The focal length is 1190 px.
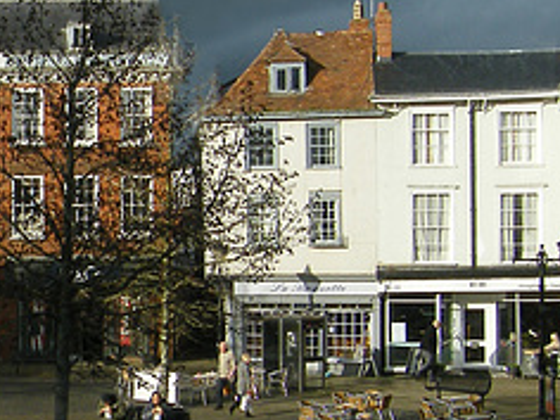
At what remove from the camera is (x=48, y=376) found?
37.7m

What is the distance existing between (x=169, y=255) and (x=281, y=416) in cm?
1398

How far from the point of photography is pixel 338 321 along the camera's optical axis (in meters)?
39.8

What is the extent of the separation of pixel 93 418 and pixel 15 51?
42.7 ft

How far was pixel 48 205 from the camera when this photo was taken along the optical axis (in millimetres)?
15474

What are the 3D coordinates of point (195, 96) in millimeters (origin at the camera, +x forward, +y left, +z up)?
(17794, 1261, 1697)

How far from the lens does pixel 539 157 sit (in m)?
39.7

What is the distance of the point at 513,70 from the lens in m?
41.5

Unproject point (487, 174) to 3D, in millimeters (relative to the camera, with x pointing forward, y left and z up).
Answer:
(39649, -6633, 1135)

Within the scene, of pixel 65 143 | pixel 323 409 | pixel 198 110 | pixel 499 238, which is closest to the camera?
pixel 65 143

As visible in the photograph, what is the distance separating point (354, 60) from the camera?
4153 centimetres

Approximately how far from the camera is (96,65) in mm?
14993

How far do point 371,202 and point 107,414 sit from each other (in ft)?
57.6

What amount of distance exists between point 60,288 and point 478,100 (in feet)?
87.6

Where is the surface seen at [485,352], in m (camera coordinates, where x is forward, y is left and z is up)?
(39.93, -6.64, -4.67)

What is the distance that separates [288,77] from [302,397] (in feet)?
41.0

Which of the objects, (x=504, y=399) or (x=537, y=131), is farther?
(x=537, y=131)

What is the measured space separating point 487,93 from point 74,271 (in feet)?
87.2

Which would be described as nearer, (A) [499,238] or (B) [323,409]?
(B) [323,409]

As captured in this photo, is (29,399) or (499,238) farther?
(499,238)

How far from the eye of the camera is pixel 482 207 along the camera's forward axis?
39.5 meters

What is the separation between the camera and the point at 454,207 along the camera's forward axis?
130ft

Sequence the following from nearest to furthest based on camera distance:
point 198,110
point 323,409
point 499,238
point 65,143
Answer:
point 65,143 → point 198,110 → point 323,409 → point 499,238
